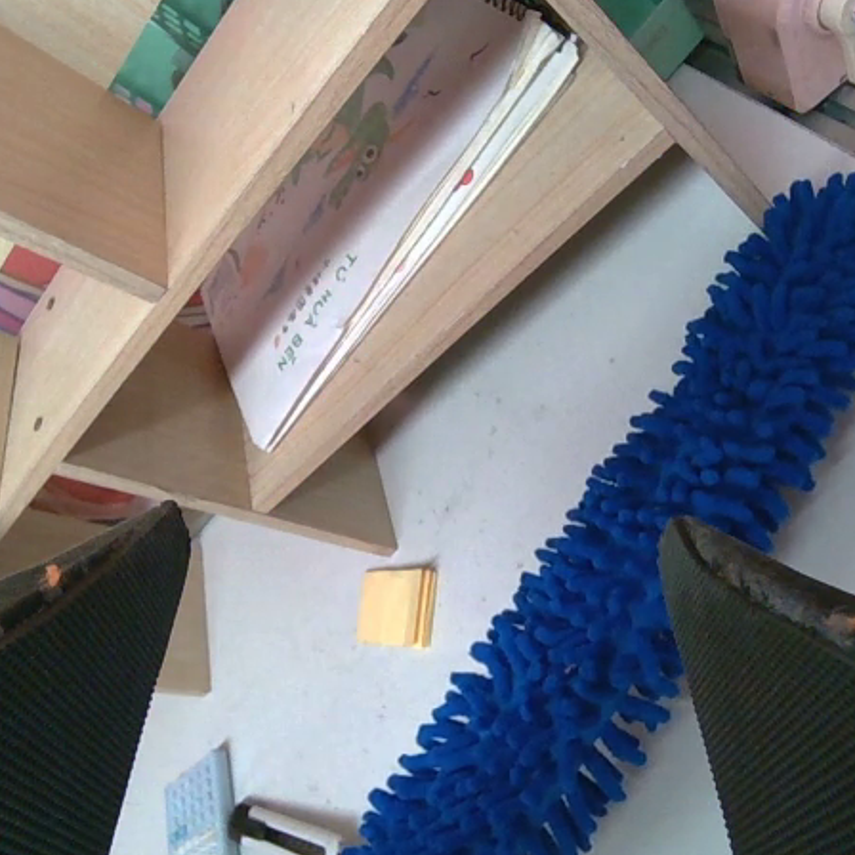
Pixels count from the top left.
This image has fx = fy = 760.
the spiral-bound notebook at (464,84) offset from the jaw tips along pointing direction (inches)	11.9
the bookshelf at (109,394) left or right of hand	left
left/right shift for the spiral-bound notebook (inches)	right 0.6
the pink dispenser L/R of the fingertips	right
